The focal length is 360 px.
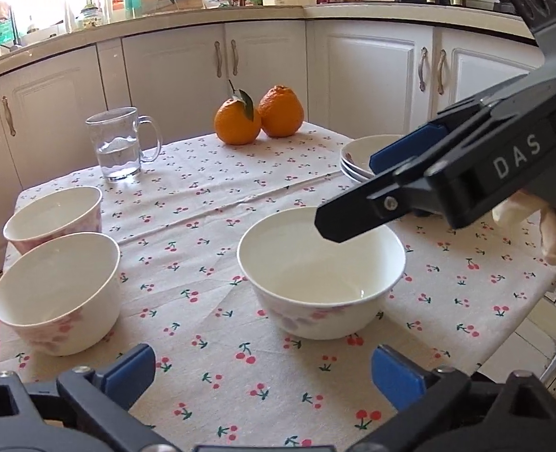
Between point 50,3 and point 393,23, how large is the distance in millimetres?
1426

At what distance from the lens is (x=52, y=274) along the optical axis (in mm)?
250

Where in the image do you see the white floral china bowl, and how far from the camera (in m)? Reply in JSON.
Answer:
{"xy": [320, 272], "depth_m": 0.290}

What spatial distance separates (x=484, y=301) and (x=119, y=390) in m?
0.27

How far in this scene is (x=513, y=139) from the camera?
90 millimetres

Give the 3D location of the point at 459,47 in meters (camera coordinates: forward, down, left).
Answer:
(0.838, -0.526, -0.520)

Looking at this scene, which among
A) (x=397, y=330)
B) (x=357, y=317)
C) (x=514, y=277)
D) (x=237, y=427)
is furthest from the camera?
(x=514, y=277)

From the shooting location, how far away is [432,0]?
0.91m

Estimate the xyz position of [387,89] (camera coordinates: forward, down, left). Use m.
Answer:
(1.132, -0.475, -0.376)

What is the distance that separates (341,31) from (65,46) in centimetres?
95.9

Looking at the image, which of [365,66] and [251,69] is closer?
[365,66]

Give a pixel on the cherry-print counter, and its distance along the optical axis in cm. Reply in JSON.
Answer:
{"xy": [219, 210], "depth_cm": 39.2}

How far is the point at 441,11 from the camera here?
2.607 feet

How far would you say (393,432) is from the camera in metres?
0.06

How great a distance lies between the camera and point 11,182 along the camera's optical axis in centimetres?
96.3

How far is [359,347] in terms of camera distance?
224 mm

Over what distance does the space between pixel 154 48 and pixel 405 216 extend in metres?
1.08

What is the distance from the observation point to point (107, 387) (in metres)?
0.09

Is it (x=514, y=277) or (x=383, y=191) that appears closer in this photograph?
(x=383, y=191)
